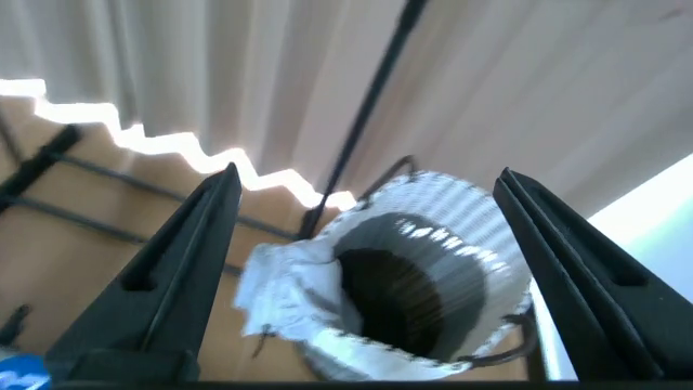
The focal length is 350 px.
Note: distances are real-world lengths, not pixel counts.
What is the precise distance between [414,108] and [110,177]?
0.822 metres

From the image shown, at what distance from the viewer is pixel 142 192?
93.1 cm

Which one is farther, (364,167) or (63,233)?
(364,167)

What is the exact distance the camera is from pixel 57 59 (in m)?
0.879

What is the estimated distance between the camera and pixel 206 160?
1.043m

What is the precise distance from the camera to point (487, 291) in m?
0.762

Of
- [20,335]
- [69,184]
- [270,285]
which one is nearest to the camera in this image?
[270,285]

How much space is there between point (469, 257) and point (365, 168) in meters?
0.419

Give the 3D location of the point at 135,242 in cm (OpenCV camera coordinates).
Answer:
(-51.4, 11.3, 86.2)

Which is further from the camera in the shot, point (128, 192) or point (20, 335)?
point (128, 192)

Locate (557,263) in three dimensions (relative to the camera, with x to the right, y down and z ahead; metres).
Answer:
(0.081, 0.026, 0.135)

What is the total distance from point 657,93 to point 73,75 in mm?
1398

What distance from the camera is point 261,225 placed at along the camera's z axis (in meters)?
0.985

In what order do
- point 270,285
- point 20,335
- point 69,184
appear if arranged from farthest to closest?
point 69,184 > point 20,335 > point 270,285

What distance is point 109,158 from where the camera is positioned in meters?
0.953

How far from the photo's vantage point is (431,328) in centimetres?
87.7

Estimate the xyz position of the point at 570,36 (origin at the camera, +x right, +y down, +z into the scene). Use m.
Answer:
(0.485, -0.346, 0.756)

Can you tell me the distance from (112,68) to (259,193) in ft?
1.624

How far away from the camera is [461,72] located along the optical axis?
850mm

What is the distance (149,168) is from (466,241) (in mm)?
854

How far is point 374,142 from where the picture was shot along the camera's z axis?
103.1cm

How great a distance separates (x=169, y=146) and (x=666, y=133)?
1.258 metres
